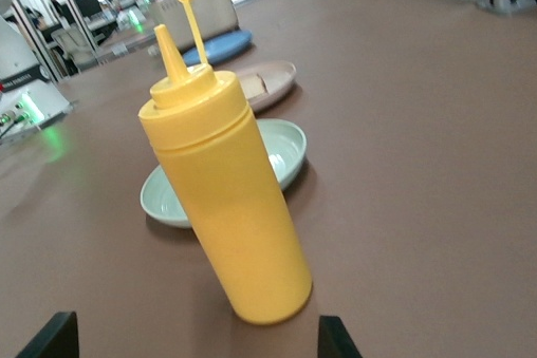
The breadth of the bottle @ (199, 123) is about 2.2in.
The bottle @ (199, 123) appears at a camera distance of 8.1in.
